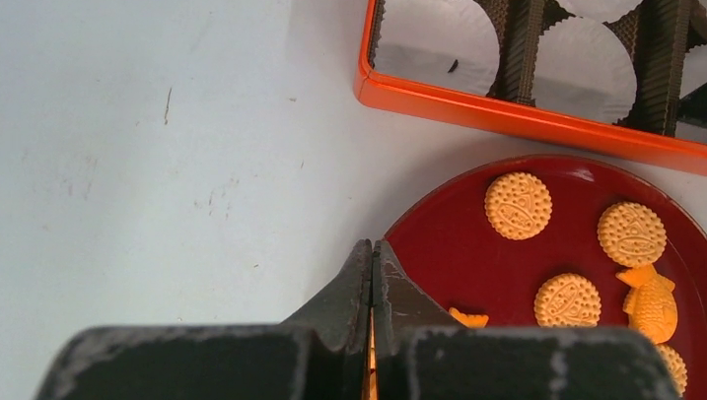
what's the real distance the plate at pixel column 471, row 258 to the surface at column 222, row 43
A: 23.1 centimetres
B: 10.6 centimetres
A

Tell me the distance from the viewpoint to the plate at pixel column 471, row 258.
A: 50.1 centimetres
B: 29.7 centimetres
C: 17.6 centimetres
B

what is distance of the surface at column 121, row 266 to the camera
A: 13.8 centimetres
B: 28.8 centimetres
B

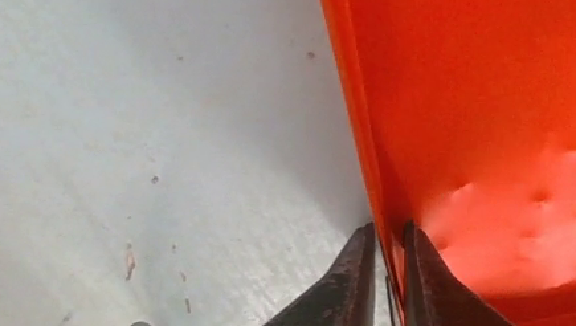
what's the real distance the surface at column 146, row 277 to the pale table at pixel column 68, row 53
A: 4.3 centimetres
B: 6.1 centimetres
B

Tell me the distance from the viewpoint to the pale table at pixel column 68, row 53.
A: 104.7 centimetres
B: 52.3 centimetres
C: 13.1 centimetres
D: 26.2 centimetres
C

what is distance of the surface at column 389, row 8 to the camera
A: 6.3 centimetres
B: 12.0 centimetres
B

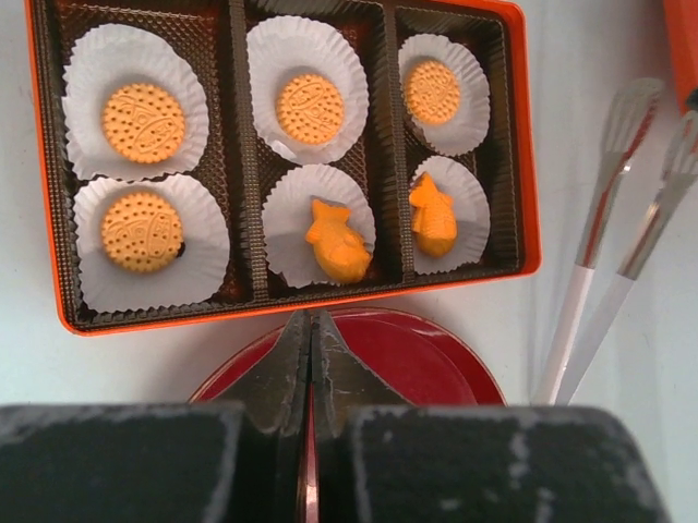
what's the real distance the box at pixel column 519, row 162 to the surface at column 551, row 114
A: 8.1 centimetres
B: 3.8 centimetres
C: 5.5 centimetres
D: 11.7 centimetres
D

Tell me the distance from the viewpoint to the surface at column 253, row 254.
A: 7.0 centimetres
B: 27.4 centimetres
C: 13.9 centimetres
B

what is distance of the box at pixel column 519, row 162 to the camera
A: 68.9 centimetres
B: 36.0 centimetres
B

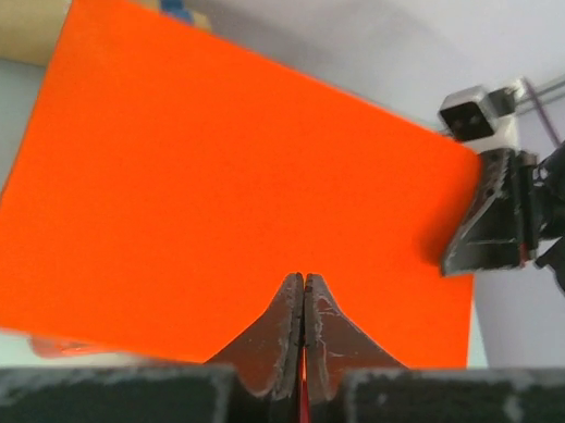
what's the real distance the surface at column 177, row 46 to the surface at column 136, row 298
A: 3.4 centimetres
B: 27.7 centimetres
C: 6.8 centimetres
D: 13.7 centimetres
D

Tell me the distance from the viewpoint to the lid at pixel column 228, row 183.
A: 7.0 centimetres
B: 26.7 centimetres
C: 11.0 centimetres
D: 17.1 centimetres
B

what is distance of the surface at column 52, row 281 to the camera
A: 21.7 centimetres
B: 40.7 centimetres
A

